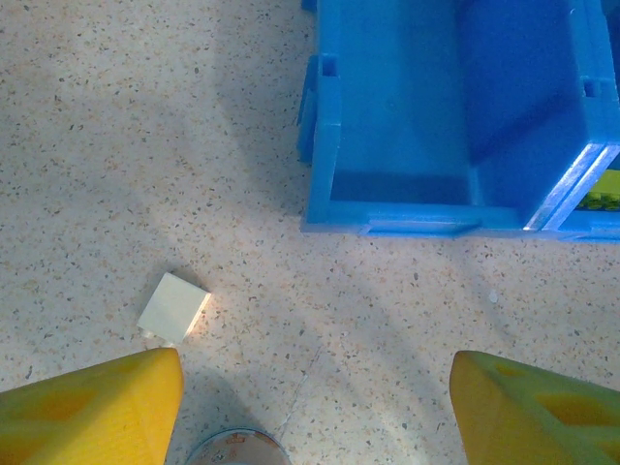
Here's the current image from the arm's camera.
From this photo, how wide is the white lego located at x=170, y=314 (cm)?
It's about 3cm across.

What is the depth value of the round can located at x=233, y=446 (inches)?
The round can located at x=233, y=446 sits about 8in away.

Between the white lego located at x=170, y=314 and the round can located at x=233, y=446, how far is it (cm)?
Estimated: 9cm.

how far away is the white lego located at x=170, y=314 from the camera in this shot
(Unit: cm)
24cm from the camera.

